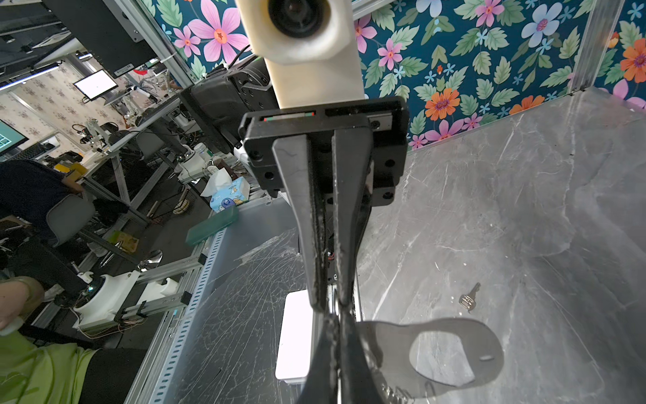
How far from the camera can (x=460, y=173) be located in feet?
1.95

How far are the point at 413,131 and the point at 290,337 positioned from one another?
654 mm

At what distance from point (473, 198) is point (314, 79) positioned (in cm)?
52.8

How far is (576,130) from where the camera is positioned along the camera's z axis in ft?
1.81

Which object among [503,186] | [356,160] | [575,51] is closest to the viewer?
[356,160]

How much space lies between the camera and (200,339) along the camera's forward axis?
561 mm

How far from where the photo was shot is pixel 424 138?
777 millimetres

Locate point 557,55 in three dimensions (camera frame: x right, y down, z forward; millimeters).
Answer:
(604, -362, 626)

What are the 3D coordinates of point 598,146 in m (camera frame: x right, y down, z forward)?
(0.576, -0.101, 0.503)

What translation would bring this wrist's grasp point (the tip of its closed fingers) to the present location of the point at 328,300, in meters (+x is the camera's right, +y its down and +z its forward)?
(-0.004, -0.006, 0.008)

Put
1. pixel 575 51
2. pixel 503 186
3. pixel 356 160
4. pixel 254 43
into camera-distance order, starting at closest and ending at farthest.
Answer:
pixel 254 43 < pixel 356 160 < pixel 503 186 < pixel 575 51

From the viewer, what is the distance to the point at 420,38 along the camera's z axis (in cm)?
59.0

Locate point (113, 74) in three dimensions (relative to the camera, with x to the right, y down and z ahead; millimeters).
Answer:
(-635, -317, 637)

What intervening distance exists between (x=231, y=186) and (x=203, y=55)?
42.9 centimetres

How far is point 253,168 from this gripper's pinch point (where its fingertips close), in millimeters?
103

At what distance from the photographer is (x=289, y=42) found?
86 millimetres

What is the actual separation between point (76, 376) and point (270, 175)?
3.227 ft

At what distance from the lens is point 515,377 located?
32.7 cm

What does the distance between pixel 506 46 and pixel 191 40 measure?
814mm

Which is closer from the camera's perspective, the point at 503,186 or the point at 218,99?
the point at 218,99

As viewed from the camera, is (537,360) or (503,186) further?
(503,186)

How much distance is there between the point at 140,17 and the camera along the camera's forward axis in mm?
503

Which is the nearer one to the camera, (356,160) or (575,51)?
(356,160)

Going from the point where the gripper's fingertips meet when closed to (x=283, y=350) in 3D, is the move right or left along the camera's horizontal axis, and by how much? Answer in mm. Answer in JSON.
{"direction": "left", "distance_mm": 100}

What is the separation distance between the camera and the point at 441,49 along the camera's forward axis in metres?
0.61

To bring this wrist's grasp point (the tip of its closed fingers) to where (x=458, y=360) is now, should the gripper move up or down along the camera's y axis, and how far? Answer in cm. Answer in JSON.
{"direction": "down", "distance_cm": 19.7}

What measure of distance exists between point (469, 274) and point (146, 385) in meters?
0.77
